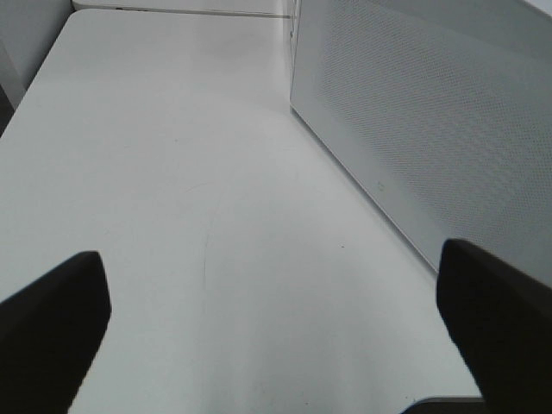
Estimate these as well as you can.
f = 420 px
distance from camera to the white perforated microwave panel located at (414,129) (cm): 35.6
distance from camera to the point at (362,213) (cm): 44.6
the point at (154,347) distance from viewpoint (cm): 34.7
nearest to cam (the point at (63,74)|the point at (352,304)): point at (352,304)
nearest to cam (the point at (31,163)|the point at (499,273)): point at (499,273)
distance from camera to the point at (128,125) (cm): 51.7
